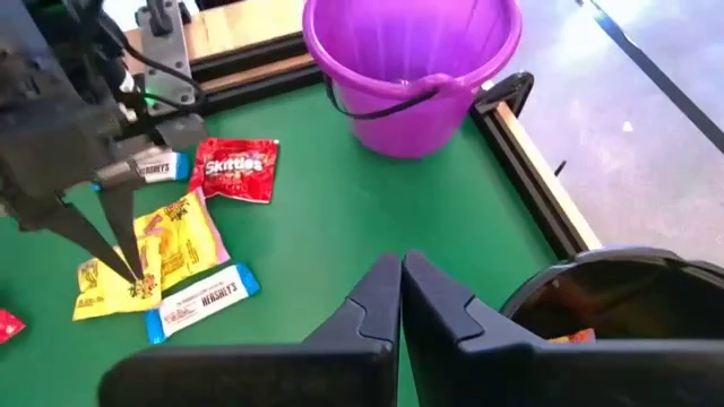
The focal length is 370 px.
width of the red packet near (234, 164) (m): 0.084
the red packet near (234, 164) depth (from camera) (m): 0.371
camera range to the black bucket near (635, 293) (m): 0.224
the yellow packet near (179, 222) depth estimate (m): 0.341
